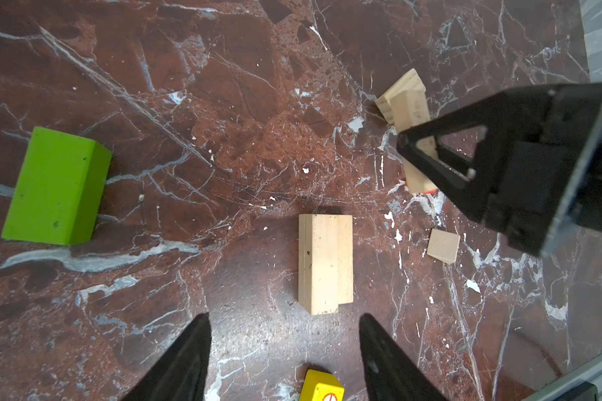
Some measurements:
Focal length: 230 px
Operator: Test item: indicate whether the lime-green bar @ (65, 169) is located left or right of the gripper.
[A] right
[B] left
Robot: B
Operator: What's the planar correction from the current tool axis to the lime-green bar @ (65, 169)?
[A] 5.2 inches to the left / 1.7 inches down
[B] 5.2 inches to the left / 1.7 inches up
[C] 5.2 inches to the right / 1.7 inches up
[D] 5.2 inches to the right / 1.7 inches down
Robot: B
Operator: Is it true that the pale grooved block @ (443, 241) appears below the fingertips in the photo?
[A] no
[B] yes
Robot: A
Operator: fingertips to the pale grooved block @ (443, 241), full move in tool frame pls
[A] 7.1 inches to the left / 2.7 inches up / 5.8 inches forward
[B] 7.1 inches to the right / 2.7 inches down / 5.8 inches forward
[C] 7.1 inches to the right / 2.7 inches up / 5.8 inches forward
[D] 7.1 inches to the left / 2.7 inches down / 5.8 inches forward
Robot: B
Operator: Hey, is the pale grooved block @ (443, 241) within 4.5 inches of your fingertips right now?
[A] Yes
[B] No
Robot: B
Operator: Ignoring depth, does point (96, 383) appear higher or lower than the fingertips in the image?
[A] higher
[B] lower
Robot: B
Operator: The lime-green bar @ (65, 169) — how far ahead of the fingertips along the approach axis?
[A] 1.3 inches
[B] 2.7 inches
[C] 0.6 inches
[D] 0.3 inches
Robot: B
